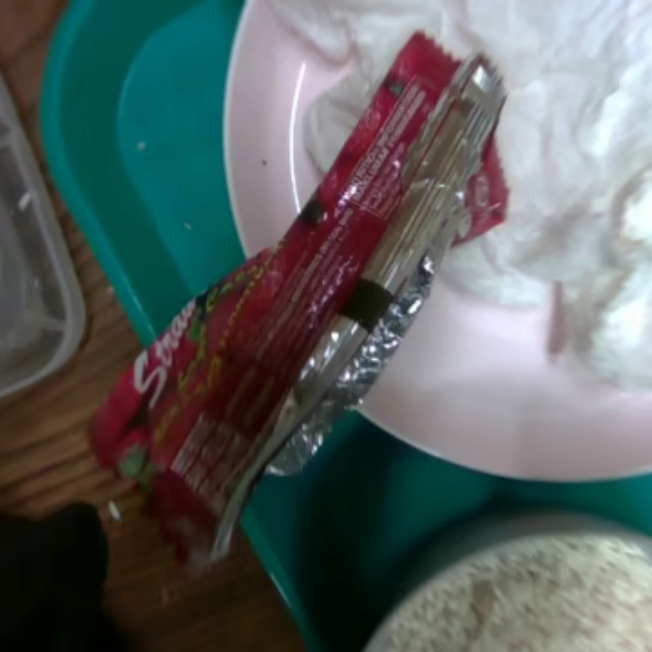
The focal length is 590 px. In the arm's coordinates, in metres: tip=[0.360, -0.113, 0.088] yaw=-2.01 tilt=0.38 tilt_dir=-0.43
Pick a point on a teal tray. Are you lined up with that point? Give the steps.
Teal tray: pixel (341, 522)
Spot straight below the gripper: (385, 432)
Error right in the image ≈ -0.014 m
Error up in the image ≈ -0.036 m
Image right, in the arm's axes = (cos(yaw), sin(yaw)) = (cos(-2.01), sin(-2.01)) = (-0.425, -0.905)
Image up, in the arm's axes = (-sin(yaw), cos(yaw)) = (0.905, -0.425)
Move = error right * image right + error up * image up = -0.014 * (-0.425, -0.905) + (-0.036) * (0.905, -0.425) = (-0.027, 0.028) m
Target = tip + move = (0.360, -0.113) + (-0.027, 0.028) = (0.333, -0.085) m
Length of the move = sqrt((-0.027)^2 + 0.028^2) = 0.039 m
Lined up (within 0.02 m)? 0.039 >= 0.02, so no
